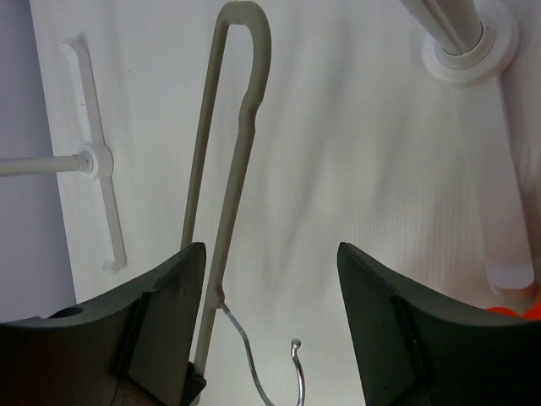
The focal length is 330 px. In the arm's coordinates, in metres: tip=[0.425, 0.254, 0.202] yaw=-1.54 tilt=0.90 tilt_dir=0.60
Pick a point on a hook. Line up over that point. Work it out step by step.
Hook: pixel (296, 342)
Where the gripper would land: (386, 201)
Error right in the picture ~ -0.100 m
Error up in the picture ~ -0.177 m
Picture right, in the arm's axes = (cos(yaw), sin(yaw)) = (cos(-1.54), sin(-1.54)) = (0.031, -1.000)
Picture up, in the arm's axes = (-sin(yaw), cos(yaw)) = (1.000, 0.031)
Move = error right * picture right + error up * picture up = -0.100 * (0.031, -1.000) + (-0.177) * (1.000, 0.031) = (-0.180, 0.095) m
Target = tip + move = (0.425, 0.254) + (-0.180, 0.095) = (0.245, 0.349) m
Distance to move = sqrt((-0.180)**2 + 0.095**2) = 0.204 m
Lined up already (within 0.02 m)? 0.204 >= 0.02, so no
